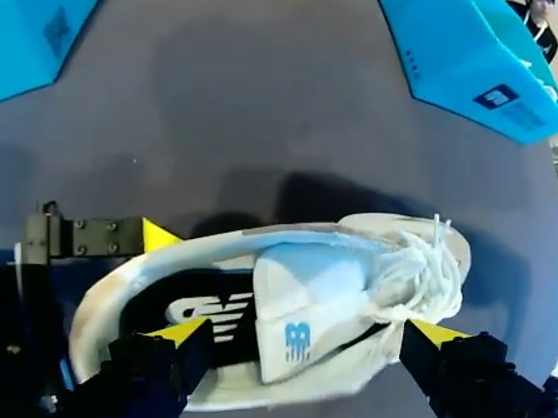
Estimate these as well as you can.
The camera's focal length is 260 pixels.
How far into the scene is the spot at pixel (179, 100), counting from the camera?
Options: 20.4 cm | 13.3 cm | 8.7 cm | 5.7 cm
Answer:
20.4 cm
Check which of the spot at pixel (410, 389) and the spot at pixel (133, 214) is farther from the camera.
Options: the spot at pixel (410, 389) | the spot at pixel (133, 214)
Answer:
the spot at pixel (410, 389)
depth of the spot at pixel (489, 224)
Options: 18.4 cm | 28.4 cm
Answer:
28.4 cm
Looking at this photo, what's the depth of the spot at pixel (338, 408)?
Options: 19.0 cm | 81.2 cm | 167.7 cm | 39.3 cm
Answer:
19.0 cm
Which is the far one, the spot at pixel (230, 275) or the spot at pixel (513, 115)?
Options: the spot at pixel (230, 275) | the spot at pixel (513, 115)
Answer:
the spot at pixel (513, 115)
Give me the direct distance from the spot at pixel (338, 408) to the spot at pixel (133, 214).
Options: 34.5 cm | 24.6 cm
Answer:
24.6 cm
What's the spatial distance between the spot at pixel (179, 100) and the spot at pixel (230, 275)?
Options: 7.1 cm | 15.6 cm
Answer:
15.6 cm
